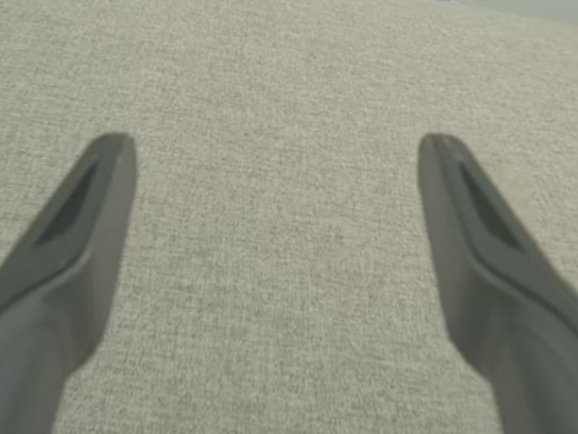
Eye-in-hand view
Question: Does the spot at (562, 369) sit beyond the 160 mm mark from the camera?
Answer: No.

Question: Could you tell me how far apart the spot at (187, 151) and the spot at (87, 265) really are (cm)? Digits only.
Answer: 20.1

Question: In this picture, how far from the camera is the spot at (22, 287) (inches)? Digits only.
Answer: 3.0

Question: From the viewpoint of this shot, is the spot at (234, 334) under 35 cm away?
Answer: Yes.

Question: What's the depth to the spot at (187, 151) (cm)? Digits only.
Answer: 27.8

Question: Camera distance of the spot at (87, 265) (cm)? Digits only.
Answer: 8.1

